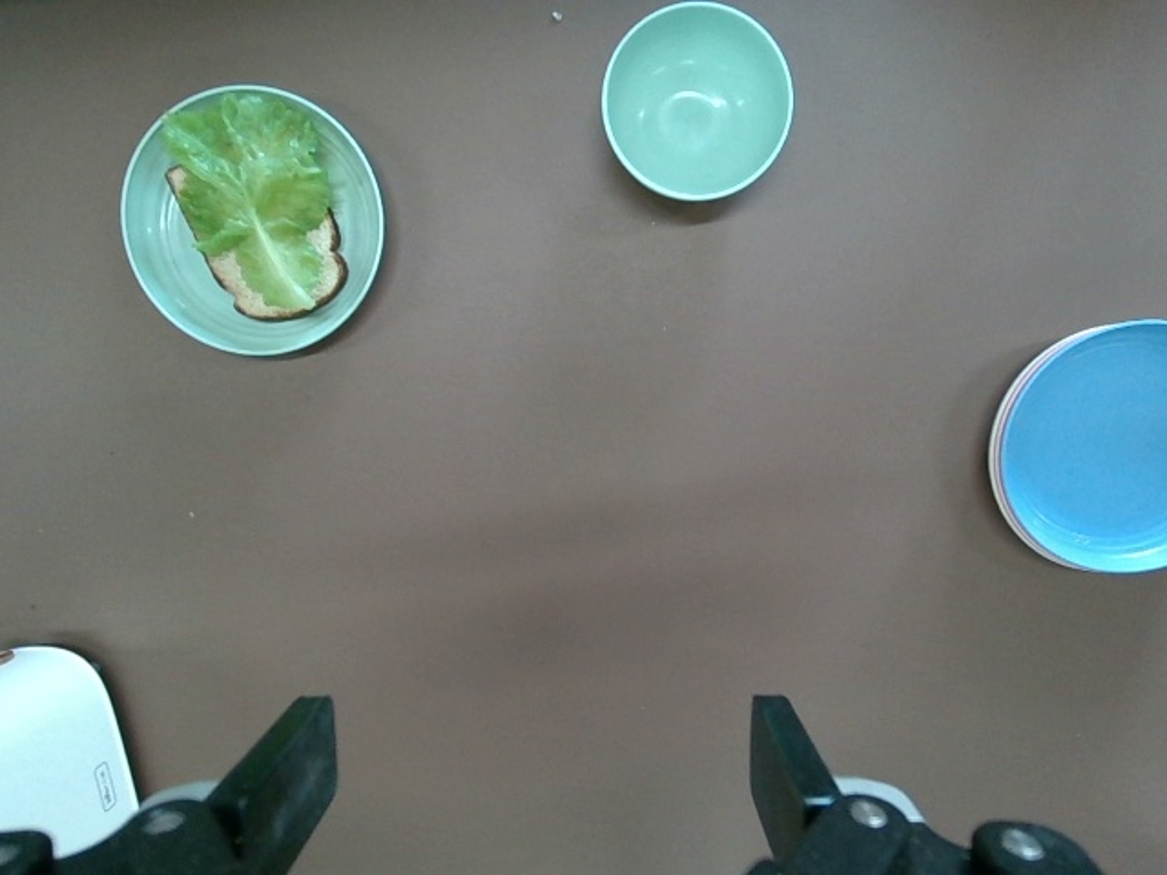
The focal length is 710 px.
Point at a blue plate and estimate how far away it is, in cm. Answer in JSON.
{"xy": [1084, 436], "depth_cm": 56.4}
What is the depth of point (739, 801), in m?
0.610
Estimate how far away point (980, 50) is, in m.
0.537
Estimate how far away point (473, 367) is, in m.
0.568
